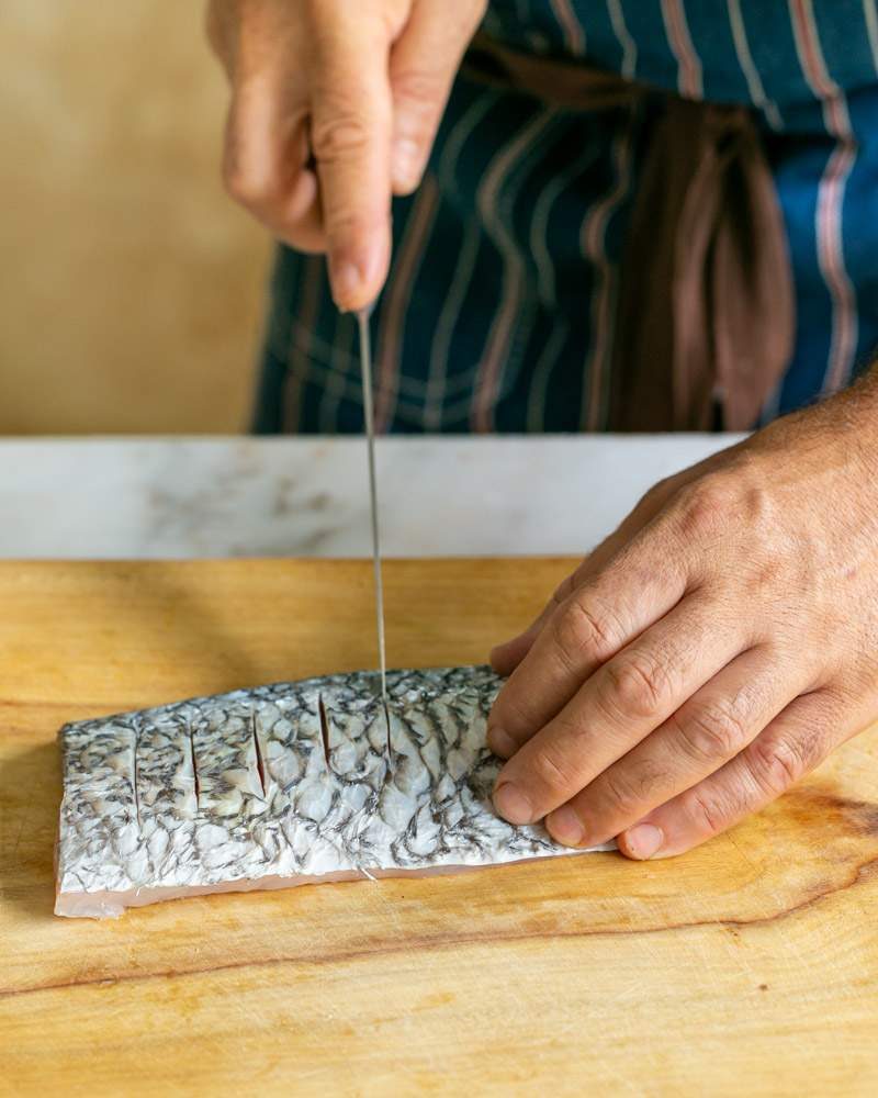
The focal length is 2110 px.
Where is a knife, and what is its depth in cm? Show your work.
Pixel: (373, 500)
Endpoints: (363, 309), (390, 760)
Size in pixels = √((390 − 363)² + (760 − 309)²) = 452 px
True size ≈ 14.0 cm
Distance from the camera = focal length × true size / size in pixels = 2110 × 14.0 / 452 = 65.4 cm
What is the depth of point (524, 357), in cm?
90.1
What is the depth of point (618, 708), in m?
0.599
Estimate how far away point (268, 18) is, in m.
0.701
